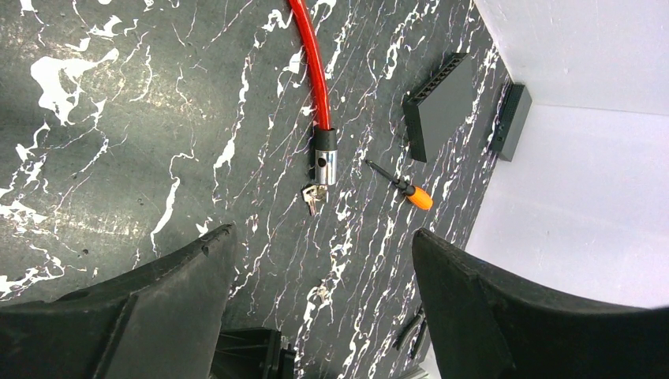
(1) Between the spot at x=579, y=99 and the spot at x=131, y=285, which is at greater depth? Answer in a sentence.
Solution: The spot at x=579, y=99 is the farther one.
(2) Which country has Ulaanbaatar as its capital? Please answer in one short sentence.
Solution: Ulaanbaatar is the capital of Mongolia.
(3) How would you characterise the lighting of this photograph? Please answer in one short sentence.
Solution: The scene is evenly and adequately lit, so the main objects are clearly visible.
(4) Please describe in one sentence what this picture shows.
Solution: The picture shows a dark, white-veined marbled surface viewed from above, with a red cable-like lock with keys in its end, an orange-handled screwdriver and several black objects lying near a white wall, and dark gripper fingers in the foreground.
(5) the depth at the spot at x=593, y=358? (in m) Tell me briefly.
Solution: About 0.052 meters.
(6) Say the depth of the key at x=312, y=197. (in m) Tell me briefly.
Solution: Depth: 0.392 meters.
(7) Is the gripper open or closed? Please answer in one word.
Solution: Open
